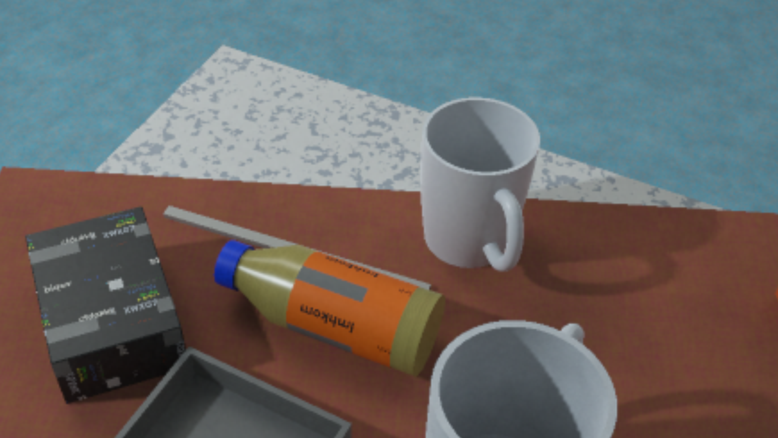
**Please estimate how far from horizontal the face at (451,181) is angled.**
89 deg

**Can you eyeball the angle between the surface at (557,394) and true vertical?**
1 deg

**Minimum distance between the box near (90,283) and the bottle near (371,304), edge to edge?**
3.0 cm

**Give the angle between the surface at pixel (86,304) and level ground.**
0 deg

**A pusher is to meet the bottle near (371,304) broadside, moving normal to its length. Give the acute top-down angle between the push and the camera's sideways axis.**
69 deg

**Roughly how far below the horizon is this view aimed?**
46 deg

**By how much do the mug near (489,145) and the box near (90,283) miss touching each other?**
17.3 cm

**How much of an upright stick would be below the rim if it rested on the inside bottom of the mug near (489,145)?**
8.5 cm

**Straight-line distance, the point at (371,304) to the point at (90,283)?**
17.1 cm

